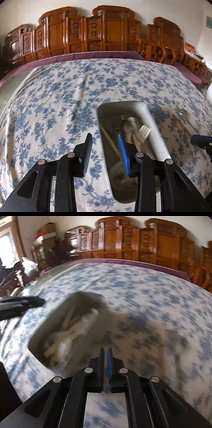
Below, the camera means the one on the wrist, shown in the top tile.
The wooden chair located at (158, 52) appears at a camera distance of 758mm.
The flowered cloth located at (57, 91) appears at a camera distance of 345mm.
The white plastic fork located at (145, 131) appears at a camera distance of 220mm.
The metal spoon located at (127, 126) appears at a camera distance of 236mm.
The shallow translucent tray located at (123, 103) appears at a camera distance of 241mm.
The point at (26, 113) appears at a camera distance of 265mm.
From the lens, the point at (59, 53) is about 1035mm away.
